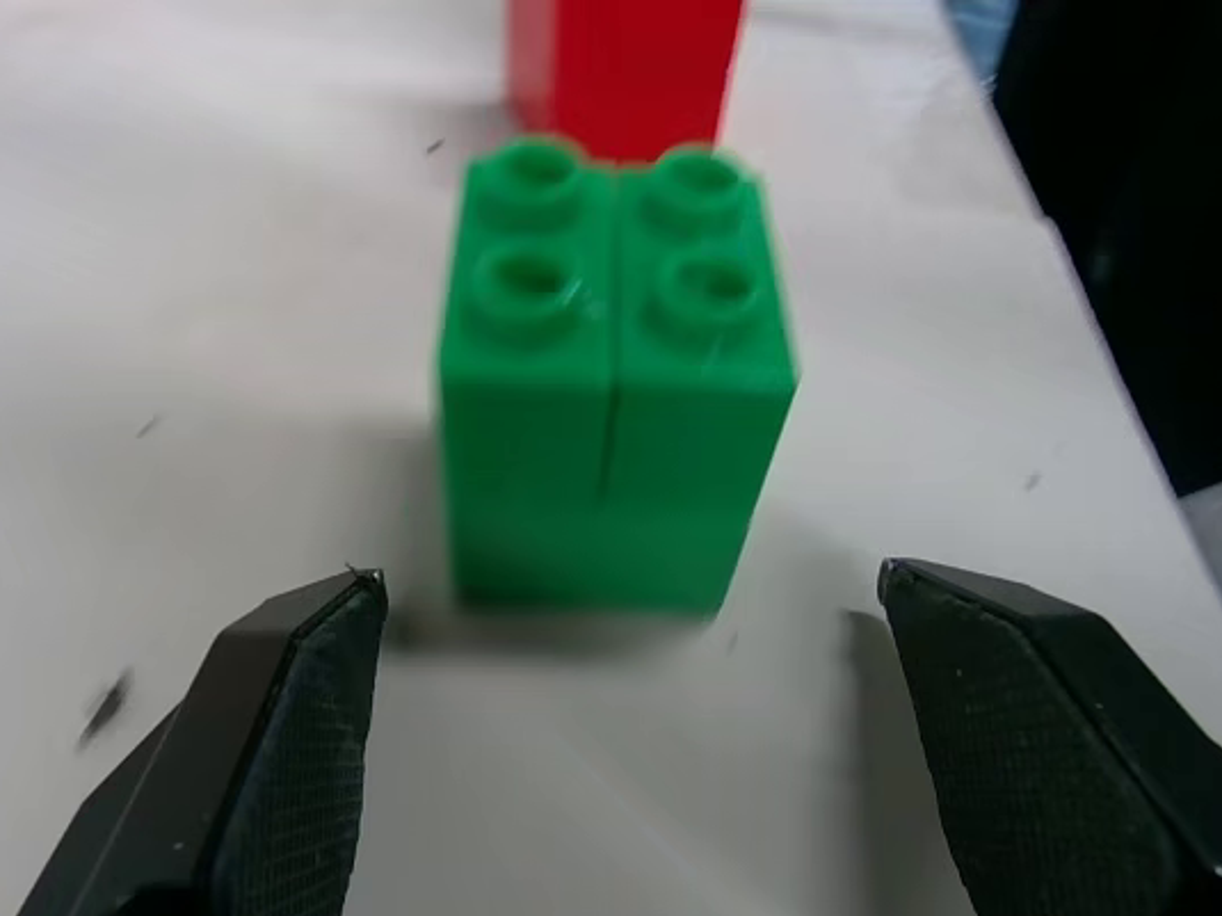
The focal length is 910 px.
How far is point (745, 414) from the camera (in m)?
0.079
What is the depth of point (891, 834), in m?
0.087
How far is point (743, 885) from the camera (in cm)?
8.5
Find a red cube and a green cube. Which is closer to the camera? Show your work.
Red cube: pixel (622, 69), depth ≈ 13.3 cm
Green cube: pixel (601, 378), depth ≈ 7.7 cm
Compare the depths: 7.7 < 13.3
Closer: green cube
